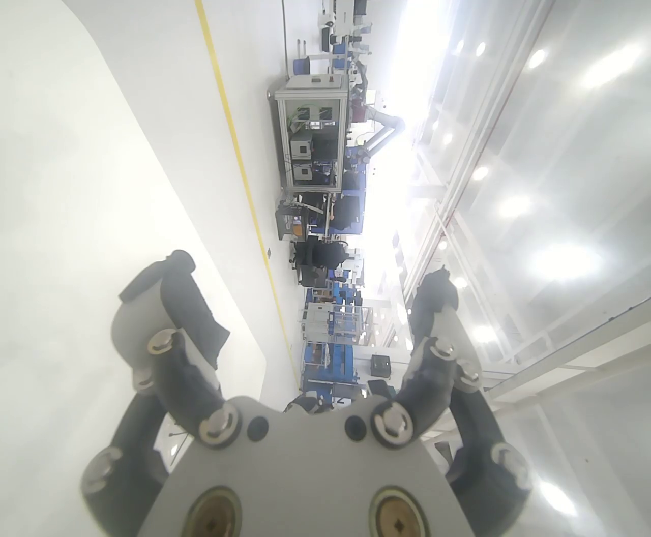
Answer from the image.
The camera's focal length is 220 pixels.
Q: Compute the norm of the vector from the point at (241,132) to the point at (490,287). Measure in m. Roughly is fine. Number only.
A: 5.1
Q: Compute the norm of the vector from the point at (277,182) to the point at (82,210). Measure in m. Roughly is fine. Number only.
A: 3.1
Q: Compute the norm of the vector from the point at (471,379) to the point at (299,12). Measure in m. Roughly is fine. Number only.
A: 5.3
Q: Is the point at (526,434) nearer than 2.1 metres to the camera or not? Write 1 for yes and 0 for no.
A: 0
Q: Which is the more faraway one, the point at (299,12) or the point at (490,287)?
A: point at (490,287)
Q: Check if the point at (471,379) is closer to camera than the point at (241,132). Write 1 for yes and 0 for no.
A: 1
